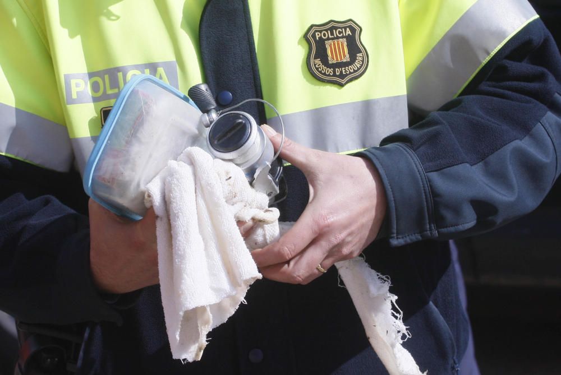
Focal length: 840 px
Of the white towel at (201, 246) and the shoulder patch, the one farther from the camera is the shoulder patch.
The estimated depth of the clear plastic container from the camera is 88cm.
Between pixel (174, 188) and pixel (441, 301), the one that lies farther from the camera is pixel (441, 301).
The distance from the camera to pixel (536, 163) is 103cm.
